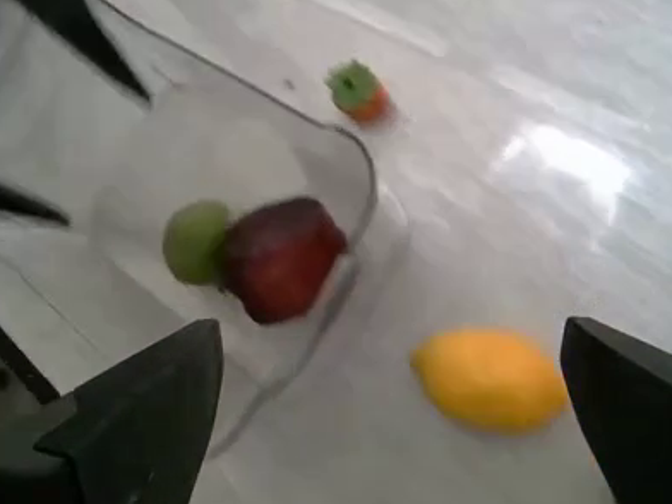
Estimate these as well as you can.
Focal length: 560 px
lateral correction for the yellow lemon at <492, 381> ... right
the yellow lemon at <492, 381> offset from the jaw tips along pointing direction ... 141 mm
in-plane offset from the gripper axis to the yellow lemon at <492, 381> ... 68 mm right, 104 mm down
